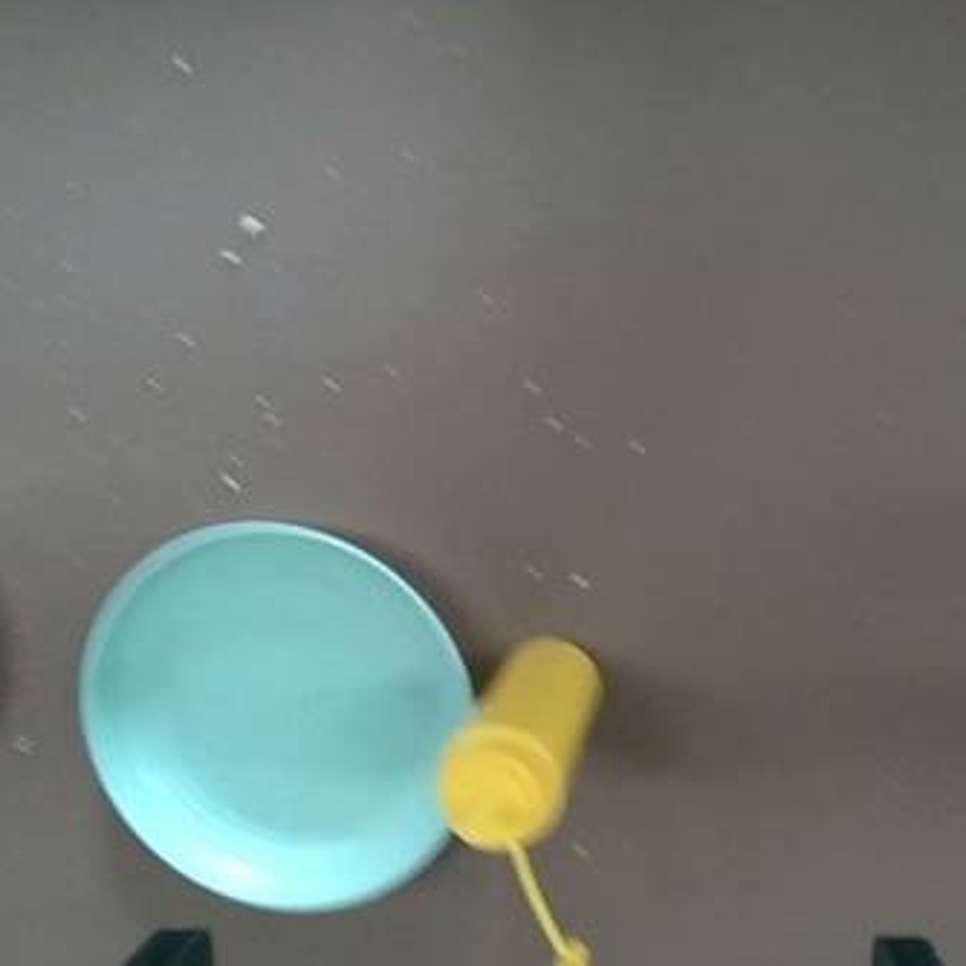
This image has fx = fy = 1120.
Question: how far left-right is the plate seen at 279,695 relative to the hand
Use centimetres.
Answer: 16.3 cm to the left

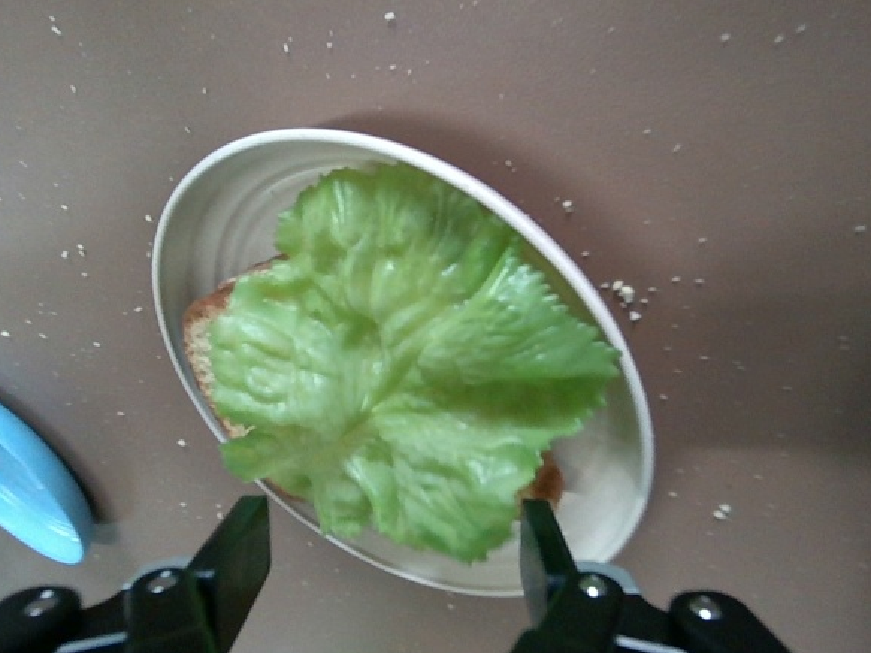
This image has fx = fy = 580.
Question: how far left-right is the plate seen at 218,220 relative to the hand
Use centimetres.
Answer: 6.8 cm to the left

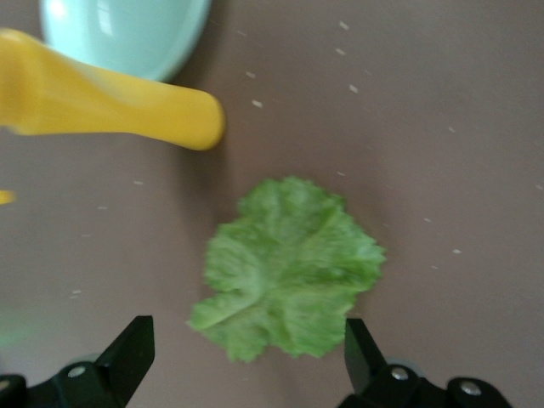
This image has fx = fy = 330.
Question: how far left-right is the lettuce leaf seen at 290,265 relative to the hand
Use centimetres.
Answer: 2.3 cm to the right

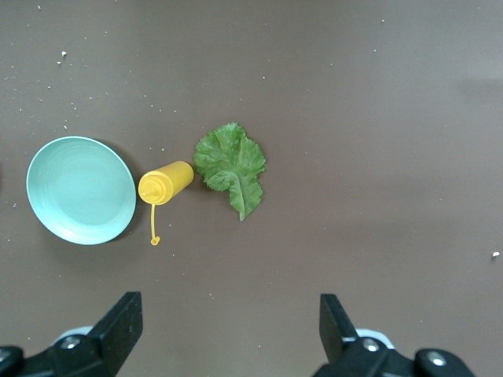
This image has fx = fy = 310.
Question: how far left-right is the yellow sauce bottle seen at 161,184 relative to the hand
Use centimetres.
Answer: 10.9 cm to the left

